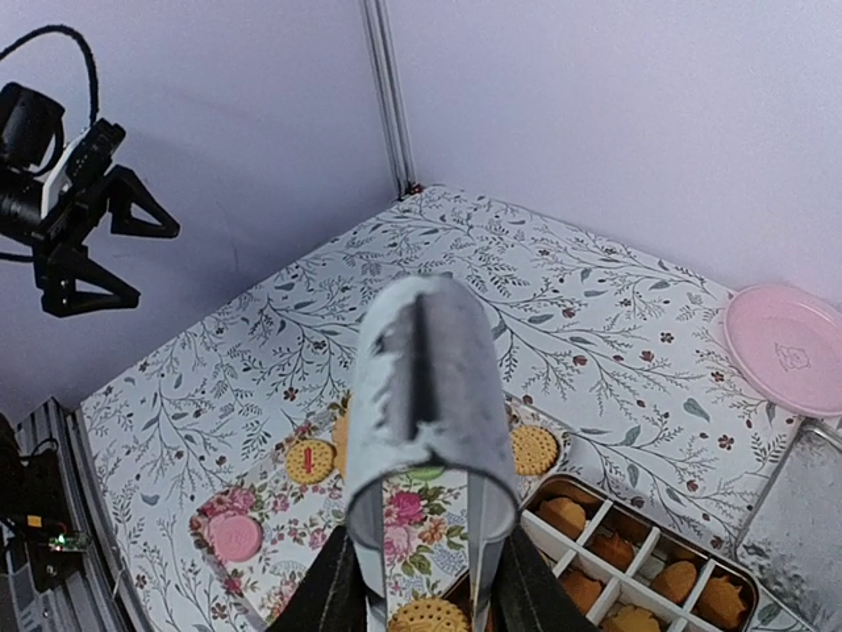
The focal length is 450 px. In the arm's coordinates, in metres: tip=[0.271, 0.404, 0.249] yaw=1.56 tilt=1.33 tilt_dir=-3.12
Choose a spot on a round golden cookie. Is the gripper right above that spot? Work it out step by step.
Round golden cookie: at (308, 457)
Where the gripper would land: (428, 543)
Gap right in the picture ≈ -0.138 m
Gap up in the picture ≈ 0.180 m
Picture right, in the arm's axes = (cos(yaw), sin(yaw)) = (cos(1.56), sin(1.56)) = (0.011, 1.000)
Picture up, in the arm's axes = (-sin(yaw), cos(yaw)) = (-1.000, 0.011)
Move = gap right × picture right + gap up × picture up = -0.138 × (0.011, 1.000) + 0.180 × (-1.000, 0.011) = (-0.182, -0.136) m
New position = tip + move = (0.271, 0.404) + (-0.182, -0.136) = (0.089, 0.268) m
Length of the move = √((-0.182)² + (-0.136)²) = 0.227 m
Lined up (within 0.02 m)? 0.227 ≥ 0.02, so no
